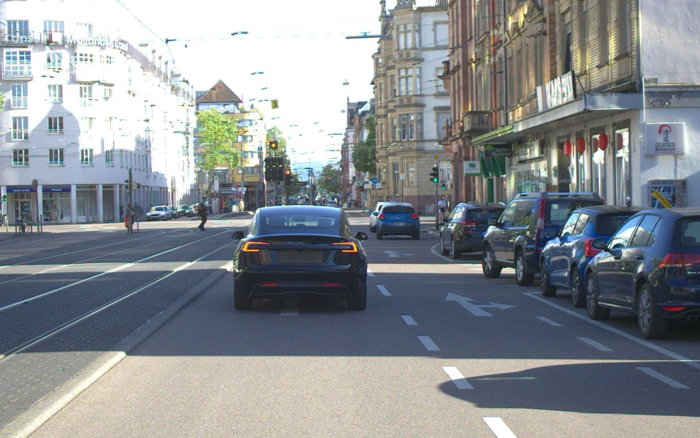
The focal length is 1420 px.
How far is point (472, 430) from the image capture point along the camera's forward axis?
9.96 m

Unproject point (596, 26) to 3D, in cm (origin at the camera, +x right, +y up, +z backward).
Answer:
(739, 572, -4242)

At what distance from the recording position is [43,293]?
2260cm

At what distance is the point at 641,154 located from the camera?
36.4 m

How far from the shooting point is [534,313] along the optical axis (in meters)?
19.7

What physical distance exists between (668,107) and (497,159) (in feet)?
100

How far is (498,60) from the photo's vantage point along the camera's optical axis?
6523 cm

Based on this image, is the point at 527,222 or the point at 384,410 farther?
the point at 527,222

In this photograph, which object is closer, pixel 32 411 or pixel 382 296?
pixel 32 411

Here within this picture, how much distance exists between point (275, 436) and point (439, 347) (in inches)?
227

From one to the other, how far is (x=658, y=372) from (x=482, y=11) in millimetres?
60482

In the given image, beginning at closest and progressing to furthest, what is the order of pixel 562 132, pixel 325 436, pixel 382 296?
pixel 325 436
pixel 382 296
pixel 562 132

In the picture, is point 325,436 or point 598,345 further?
point 598,345

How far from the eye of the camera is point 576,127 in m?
45.0

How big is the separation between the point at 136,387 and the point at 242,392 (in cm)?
95

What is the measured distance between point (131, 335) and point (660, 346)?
5822 mm

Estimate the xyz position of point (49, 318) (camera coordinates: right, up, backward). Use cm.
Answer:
(-382, -126, -1798)

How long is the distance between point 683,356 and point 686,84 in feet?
68.9

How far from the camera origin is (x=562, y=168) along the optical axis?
156 ft

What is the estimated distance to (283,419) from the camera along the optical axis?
34.2ft

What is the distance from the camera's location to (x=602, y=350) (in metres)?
15.1

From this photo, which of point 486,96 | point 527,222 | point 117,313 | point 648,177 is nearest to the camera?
point 117,313

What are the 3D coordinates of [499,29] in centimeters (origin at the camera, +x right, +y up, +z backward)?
(669, 842, -6331)
